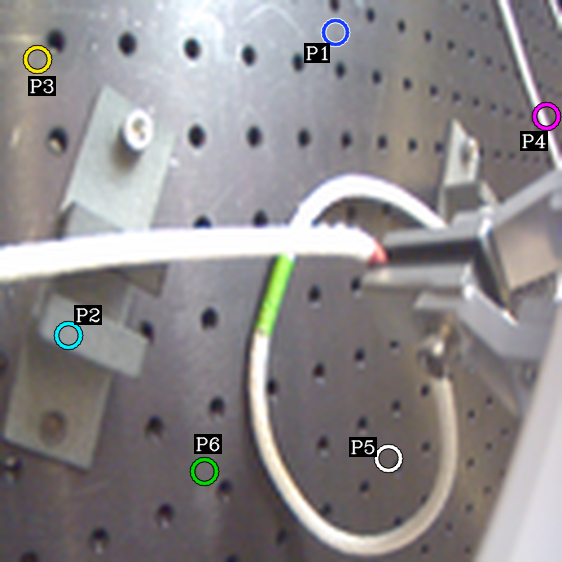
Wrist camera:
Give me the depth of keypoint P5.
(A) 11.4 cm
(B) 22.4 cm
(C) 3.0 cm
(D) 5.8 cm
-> B
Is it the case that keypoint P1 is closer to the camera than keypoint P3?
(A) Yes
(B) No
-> B
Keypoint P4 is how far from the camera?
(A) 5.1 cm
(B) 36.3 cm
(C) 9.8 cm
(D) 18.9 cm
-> B
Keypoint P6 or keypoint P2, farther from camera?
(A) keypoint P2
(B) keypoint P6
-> B
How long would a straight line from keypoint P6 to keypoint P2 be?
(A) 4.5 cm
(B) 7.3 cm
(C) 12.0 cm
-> B
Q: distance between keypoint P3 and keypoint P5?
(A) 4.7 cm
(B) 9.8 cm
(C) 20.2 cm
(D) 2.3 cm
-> C
